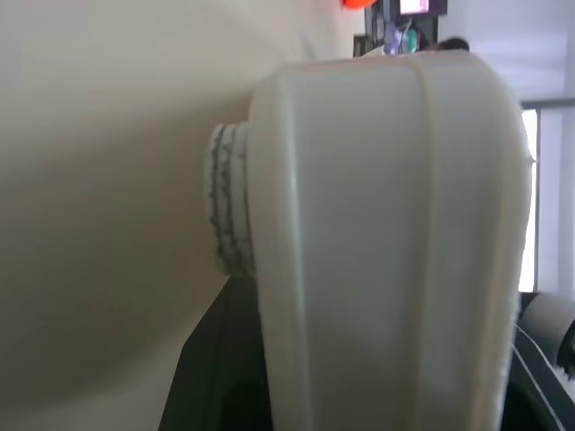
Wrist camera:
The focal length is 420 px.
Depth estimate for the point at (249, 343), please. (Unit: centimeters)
6.3 centimeters

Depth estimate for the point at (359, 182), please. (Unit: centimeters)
5.1 centimeters

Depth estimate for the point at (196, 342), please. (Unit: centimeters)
6.6 centimeters

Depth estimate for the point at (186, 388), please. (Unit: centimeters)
6.0 centimeters

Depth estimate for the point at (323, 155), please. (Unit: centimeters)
5.1 centimeters

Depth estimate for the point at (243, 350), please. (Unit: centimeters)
6.2 centimeters

